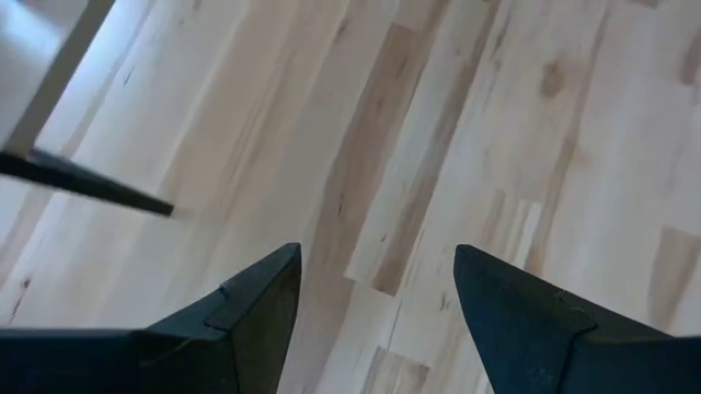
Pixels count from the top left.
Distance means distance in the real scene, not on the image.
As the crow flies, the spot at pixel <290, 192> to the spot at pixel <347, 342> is 13.1 cm.
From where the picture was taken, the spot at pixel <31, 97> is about 16.5 cm away.
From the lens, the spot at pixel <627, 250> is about 28.2 cm away.
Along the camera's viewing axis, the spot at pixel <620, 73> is 30.8 cm out.
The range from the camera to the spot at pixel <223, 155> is 31.3 cm.
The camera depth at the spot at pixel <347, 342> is 28.1 cm.
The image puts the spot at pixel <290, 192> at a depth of 30.4 cm.
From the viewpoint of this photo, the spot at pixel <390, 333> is 28.1 cm away.
